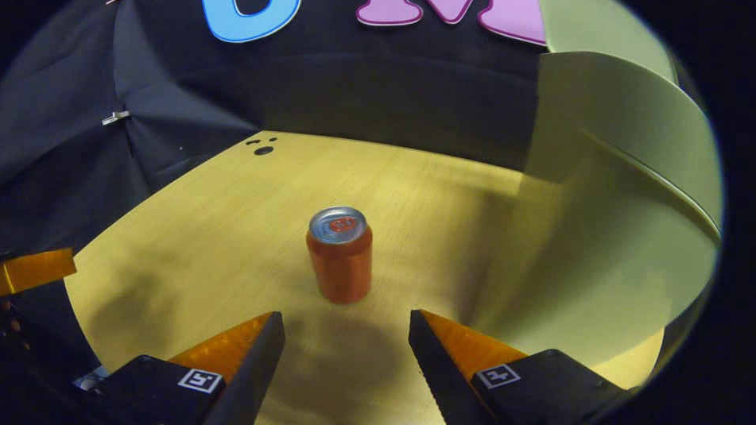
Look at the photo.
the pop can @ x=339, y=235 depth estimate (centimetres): 22.0
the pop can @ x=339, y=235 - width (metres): 0.055
